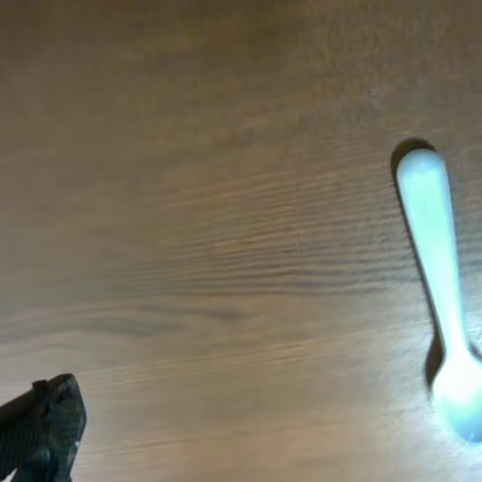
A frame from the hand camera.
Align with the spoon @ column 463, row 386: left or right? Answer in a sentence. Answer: From the hand's current position, the spoon @ column 463, row 386 is to the right.
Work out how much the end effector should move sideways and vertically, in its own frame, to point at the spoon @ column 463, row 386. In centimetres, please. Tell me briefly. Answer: Shift 8.9 cm to the right and 9.3 cm down.
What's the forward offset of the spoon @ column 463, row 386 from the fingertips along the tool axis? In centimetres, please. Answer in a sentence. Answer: The fingertips would draw level with the spoon @ column 463, row 386 after a forward move of 10.3 cm.
